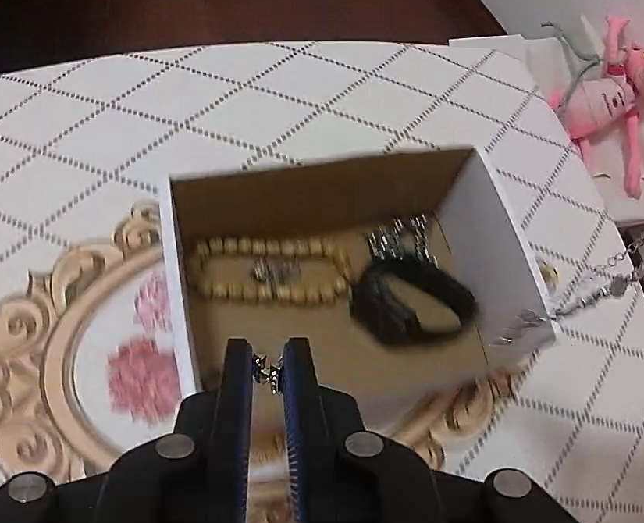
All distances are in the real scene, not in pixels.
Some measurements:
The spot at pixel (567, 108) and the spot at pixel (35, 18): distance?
Best guess: 122.9 centimetres.
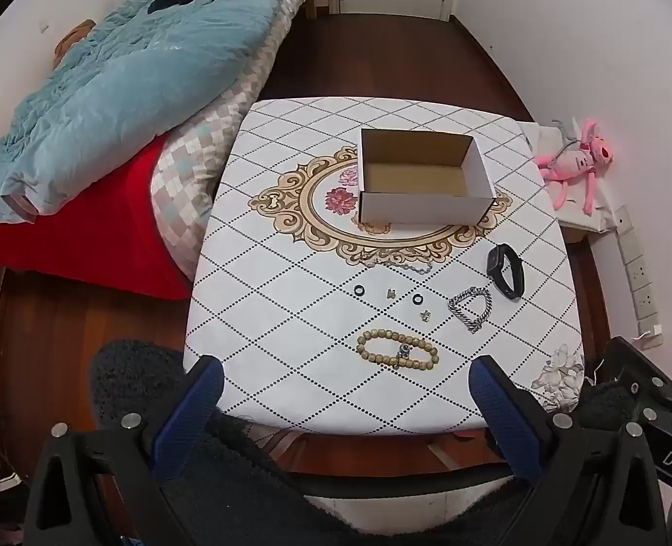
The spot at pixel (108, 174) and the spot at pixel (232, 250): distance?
Best guess: 28.8 centimetres.
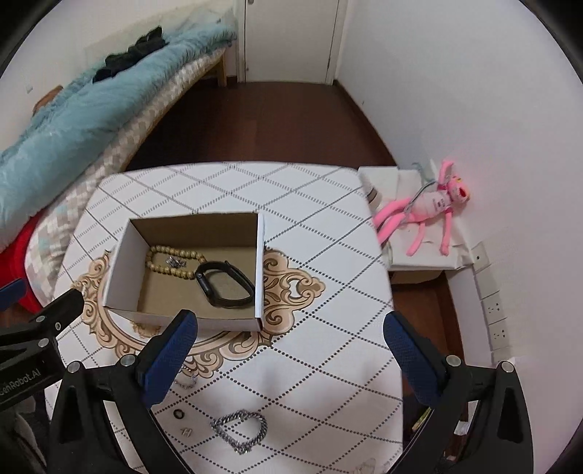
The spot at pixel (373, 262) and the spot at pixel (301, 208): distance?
Best guess: 13.5 centimetres.
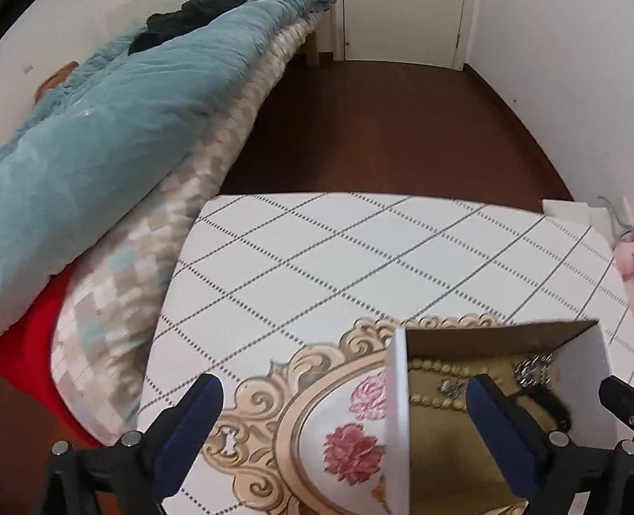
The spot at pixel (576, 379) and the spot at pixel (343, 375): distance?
Best guess: 20.7 centimetres.
